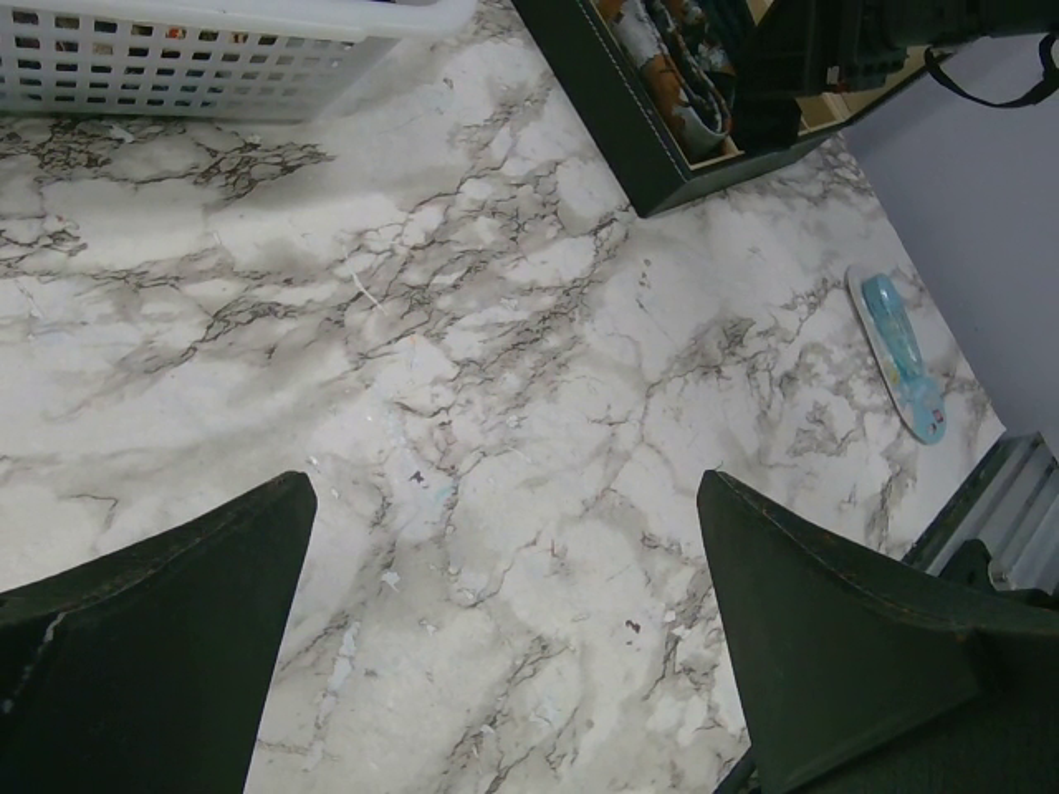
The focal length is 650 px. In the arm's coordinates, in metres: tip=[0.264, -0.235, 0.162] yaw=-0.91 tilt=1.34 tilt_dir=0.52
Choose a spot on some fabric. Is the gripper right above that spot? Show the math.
Fabric: at (670, 40)
Spot straight below the gripper: (332, 579)
Gap right in the image: about 0.151 m
Gap up in the image: about 0.339 m
Image right, in the arm's axes = (cos(yaw), sin(yaw)) = (cos(-0.91), sin(-0.91)) = (0.614, -0.790)
Image up, in the arm's axes = (-sin(yaw), cos(yaw)) = (0.790, 0.614)
Move = gap right * image right + gap up * image up = 0.151 * (0.614, -0.790) + 0.339 * (0.790, 0.614) = (0.361, 0.089) m
Target = tip + move = (0.264, -0.235) + (0.361, 0.089) = (0.625, -0.146) m
Distance to move = sqrt(0.361^2 + 0.089^2) = 0.372 m
Lined up (within 0.02 m)? 0.372 >= 0.02, so no
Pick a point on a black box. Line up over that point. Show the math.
Black box: at (598, 75)
Spot straight below the gripper: (332, 579)
Gap right in the image: about 0.120 m
Gap up in the image: about 0.325 m
Image right, in the arm's axes = (cos(yaw), sin(yaw)) = (cos(-0.91), sin(-0.91)) = (0.614, -0.790)
Image up, in the arm's axes = (-sin(yaw), cos(yaw)) = (0.790, 0.614)
Move = gap right * image right + gap up * image up = 0.120 * (0.614, -0.790) + 0.325 * (0.790, 0.614) = (0.330, 0.105) m
Target = tip + move = (0.264, -0.235) + (0.330, 0.105) = (0.594, -0.130) m
Distance to move = sqrt(0.330^2 + 0.105^2) = 0.346 m
Lined up before moving (within 0.02 m)? 0.346 >= 0.02, so no
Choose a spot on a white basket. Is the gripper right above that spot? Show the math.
White basket: at (222, 58)
Spot straight below the gripper: (332, 579)
Gap right in the image: about -0.083 m
Gap up in the image: about 0.175 m
Image right, in the arm's axes = (cos(yaw), sin(yaw)) = (cos(-0.91), sin(-0.91)) = (0.614, -0.790)
Image up, in the arm's axes = (-sin(yaw), cos(yaw)) = (0.790, 0.614)
Move = gap right * image right + gap up * image up = -0.083 * (0.614, -0.790) + 0.175 * (0.790, 0.614) = (0.087, 0.173) m
Target = tip + move = (0.264, -0.235) + (0.087, 0.173) = (0.351, -0.062) m
Distance to move = sqrt(0.087^2 + 0.173^2) = 0.194 m
Lined up (within 0.02 m)? 0.194 >= 0.02, so no
